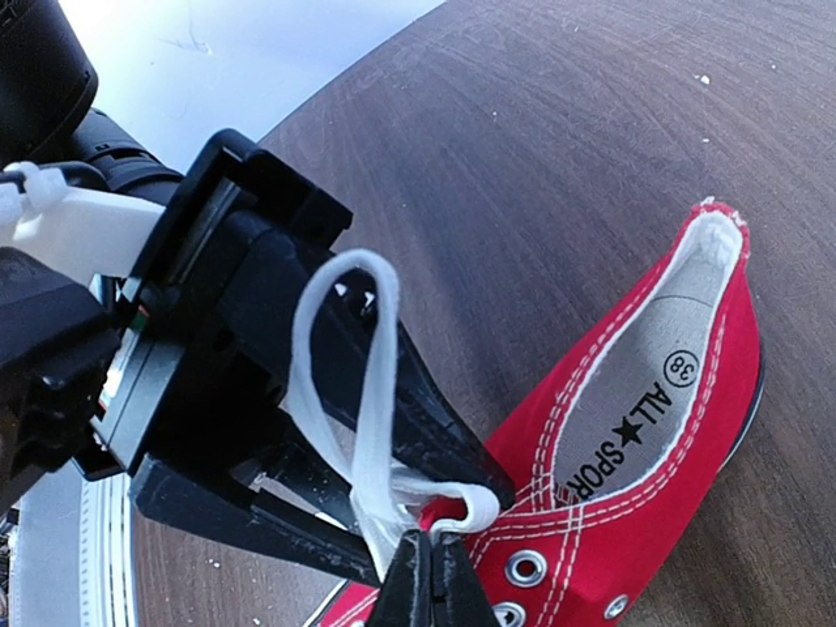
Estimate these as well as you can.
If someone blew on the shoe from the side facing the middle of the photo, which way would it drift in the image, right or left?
right
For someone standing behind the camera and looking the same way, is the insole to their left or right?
right
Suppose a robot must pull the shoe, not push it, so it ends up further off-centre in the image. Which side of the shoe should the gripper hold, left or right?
right
